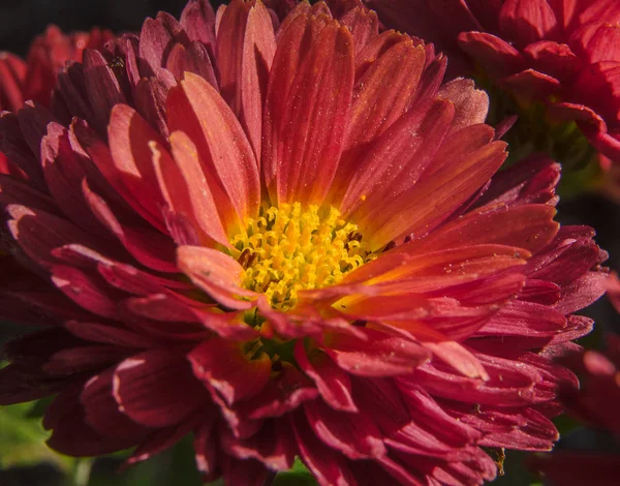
Kindly provide the distance between the orange-tinged petal seen at (x=306, y=111) and the dark red petal seen at (x=216, y=145). Give it in cm.
approx. 1.2 cm
Edge to edge, how wide is the flower disc florets seen at (x=298, y=250)? Give it in cm.
approx. 1.4 cm
How wide is the orange-tinged petal seen at (x=306, y=111), for grasping purposes? Give it in cm.
approx. 0.9 cm
From where this photo was taken, how far away is the dark red petal seen at (x=216, y=145)? Give it in cm.
approx. 13.7 cm
